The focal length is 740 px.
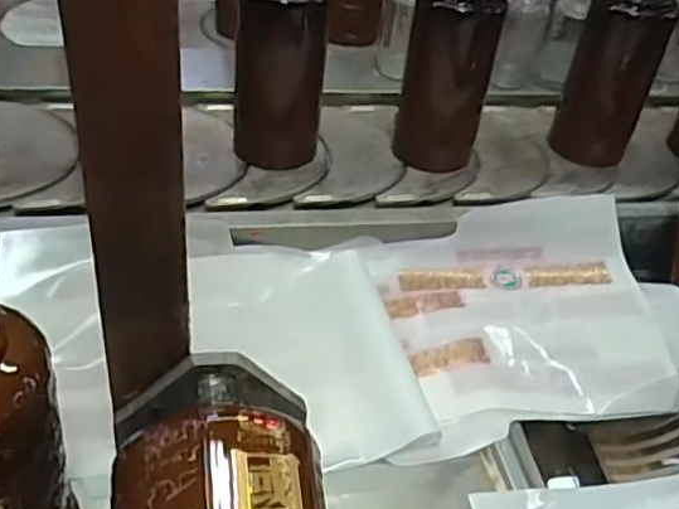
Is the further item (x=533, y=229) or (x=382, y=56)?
(x=382, y=56)

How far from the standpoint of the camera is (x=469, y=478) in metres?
0.479

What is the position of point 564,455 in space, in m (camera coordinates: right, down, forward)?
(0.190, 0.169, 0.615)

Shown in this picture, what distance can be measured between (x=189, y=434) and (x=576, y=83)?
578mm

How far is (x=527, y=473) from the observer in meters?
0.485

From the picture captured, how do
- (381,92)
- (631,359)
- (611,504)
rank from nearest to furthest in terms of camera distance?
1. (611,504)
2. (631,359)
3. (381,92)

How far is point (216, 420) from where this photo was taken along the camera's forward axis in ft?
1.006

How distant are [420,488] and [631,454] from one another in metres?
0.241

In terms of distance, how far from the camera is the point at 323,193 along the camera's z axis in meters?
0.661

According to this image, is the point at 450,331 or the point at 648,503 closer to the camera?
the point at 648,503

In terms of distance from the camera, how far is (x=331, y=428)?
1.621ft

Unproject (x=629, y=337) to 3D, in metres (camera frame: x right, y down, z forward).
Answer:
(0.236, 0.067, 0.597)

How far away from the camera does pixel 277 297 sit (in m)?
0.586

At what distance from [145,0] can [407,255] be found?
15.91 inches

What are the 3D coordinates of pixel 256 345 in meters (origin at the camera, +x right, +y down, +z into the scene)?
(-0.061, 0.068, 0.548)

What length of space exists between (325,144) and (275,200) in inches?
4.40

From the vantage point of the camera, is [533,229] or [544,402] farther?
[533,229]

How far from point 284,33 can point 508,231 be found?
0.851ft

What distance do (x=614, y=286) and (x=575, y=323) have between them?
0.067 m

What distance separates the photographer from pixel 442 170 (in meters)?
0.723

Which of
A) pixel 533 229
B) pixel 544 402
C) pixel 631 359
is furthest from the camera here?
pixel 533 229

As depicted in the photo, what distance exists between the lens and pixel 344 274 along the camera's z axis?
598mm

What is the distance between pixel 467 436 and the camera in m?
0.498
